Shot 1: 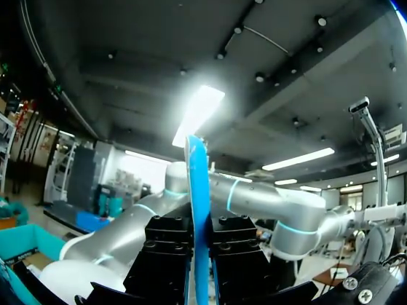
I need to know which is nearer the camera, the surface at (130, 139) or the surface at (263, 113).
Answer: the surface at (263, 113)
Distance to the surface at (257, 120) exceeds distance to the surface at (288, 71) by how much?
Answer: approx. 0.90 m
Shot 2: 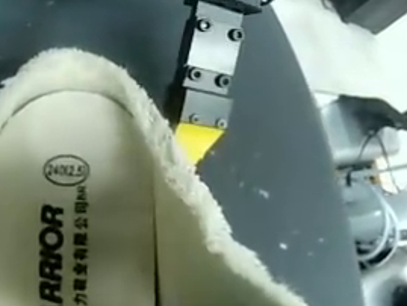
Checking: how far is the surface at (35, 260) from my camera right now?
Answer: approx. 0.10 m
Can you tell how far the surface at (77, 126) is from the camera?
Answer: approx. 0.11 m
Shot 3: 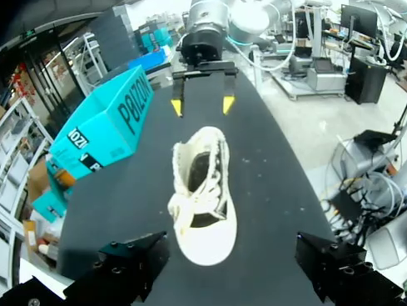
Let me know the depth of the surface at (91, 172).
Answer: approx. 0.50 m
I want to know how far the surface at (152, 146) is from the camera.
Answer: approx. 0.47 m
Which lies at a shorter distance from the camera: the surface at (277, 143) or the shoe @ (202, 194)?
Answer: the shoe @ (202, 194)
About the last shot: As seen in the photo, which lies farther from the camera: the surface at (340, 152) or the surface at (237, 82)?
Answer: the surface at (340, 152)
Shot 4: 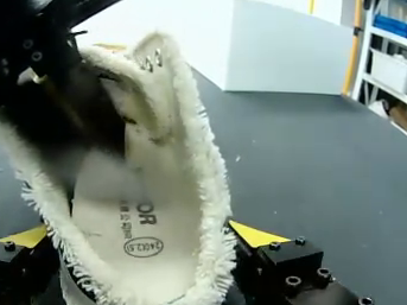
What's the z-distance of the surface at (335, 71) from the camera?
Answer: approx. 0.43 m
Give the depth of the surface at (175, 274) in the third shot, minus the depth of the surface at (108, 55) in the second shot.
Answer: 0.07 m
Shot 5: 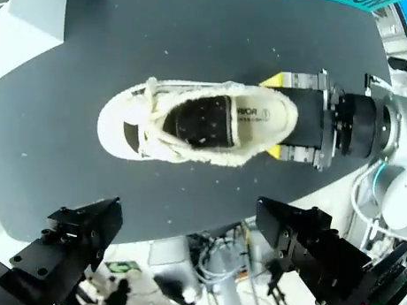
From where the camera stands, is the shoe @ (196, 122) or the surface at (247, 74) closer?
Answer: the shoe @ (196, 122)
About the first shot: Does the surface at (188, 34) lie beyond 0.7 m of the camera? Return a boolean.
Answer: true
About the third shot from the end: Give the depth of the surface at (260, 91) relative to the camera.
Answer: approx. 1.48 m
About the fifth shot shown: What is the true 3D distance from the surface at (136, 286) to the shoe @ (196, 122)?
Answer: approx. 1.63 m
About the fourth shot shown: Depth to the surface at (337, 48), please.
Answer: approx. 0.41 m
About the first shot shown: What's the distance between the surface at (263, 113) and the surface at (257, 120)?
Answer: approx. 0.23 m
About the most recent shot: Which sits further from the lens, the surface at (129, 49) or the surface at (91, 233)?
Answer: the surface at (129, 49)
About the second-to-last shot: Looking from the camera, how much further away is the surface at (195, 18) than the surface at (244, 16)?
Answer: approx. 0.11 m
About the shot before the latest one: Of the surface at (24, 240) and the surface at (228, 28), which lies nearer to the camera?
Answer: the surface at (24, 240)
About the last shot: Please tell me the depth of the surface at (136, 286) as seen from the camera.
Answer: approx. 1.20 m
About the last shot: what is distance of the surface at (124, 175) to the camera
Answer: approx. 0.26 m
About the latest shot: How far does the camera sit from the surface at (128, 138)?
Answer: approx. 0.20 m
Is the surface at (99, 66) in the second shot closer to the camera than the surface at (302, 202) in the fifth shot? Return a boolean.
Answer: true
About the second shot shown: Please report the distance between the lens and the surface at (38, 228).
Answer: approx. 0.10 m
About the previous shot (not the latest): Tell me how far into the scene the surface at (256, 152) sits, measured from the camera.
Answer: approx. 0.23 m
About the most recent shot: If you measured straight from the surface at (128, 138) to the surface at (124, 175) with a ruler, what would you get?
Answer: approx. 0.09 m
